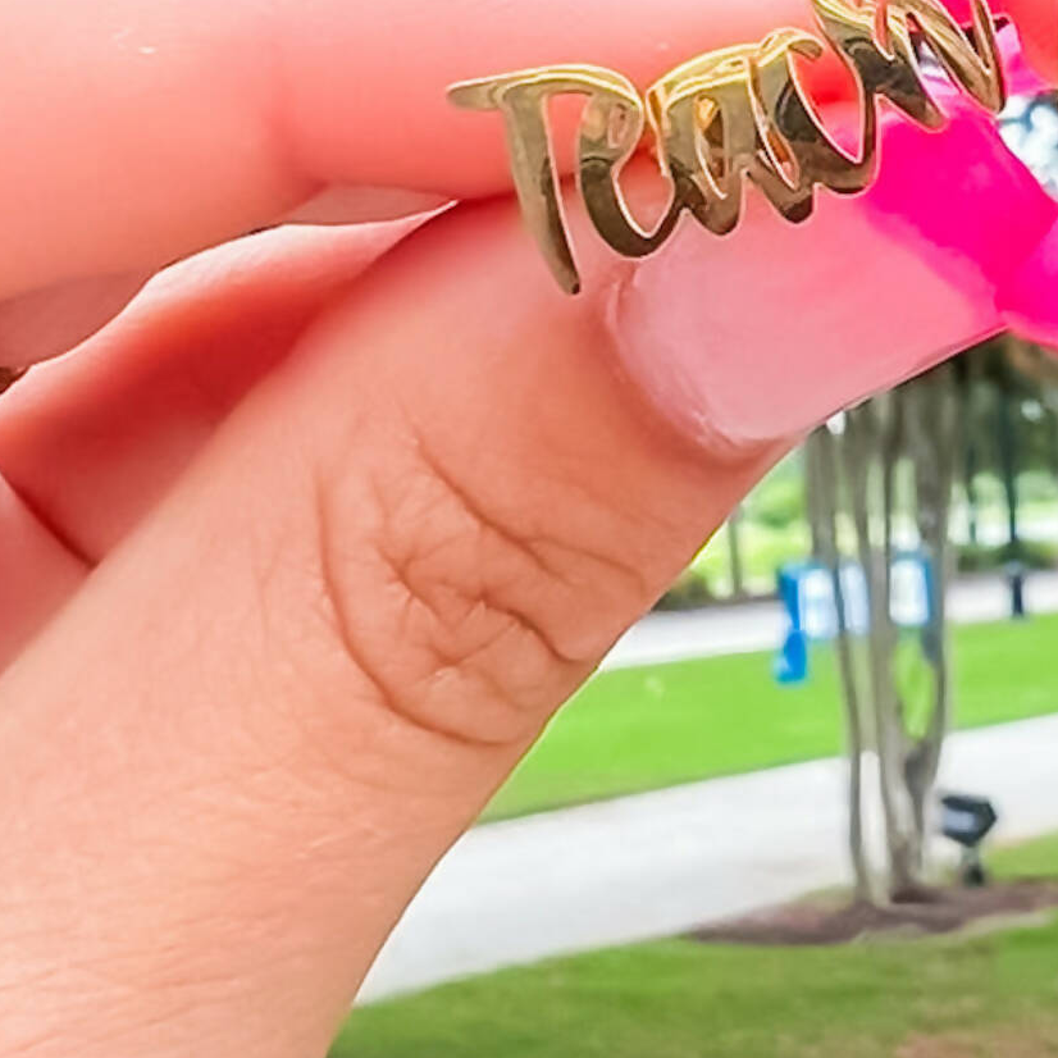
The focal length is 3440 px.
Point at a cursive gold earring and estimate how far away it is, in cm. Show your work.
Position in the image: (735, 110)
Edges: (515, 187), (997, 18)
Size in the image = sqrt((997 - 515)**2 + (187 - 18)**2) = 511 px
Real size ~ 1.8 cm
Distance from the camera = focal length * real size / size in the image = 3440 * 1.8 / 511 = 12.1 cm
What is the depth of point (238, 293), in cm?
15.4
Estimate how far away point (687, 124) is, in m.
0.12
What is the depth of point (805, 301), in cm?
12.9
